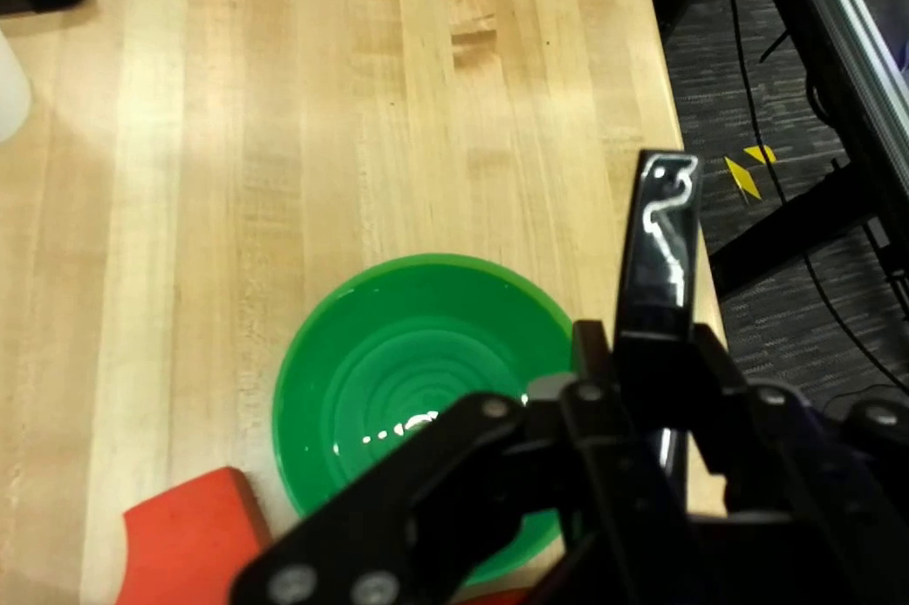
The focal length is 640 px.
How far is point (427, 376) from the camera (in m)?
0.280
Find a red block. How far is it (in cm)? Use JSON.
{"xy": [191, 540], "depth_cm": 21.6}
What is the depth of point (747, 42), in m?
1.856
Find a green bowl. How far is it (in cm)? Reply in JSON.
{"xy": [426, 322], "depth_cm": 28.0}
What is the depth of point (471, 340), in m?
0.285
